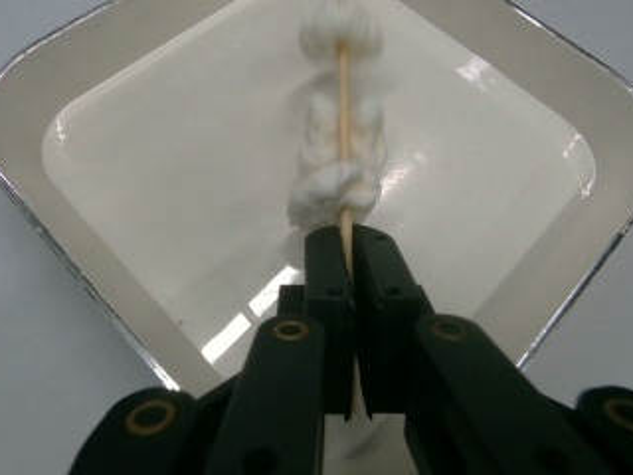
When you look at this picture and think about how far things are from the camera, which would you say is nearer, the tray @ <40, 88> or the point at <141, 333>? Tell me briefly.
the point at <141, 333>
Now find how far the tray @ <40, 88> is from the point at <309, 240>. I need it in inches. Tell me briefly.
Straight line: 3.7 in.
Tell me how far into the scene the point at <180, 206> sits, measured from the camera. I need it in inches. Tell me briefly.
Around 4.8 in.
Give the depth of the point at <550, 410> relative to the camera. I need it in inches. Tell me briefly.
Approximately 2.1 in.
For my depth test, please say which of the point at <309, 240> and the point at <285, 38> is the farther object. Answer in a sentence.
The point at <285, 38>, it's more distant.
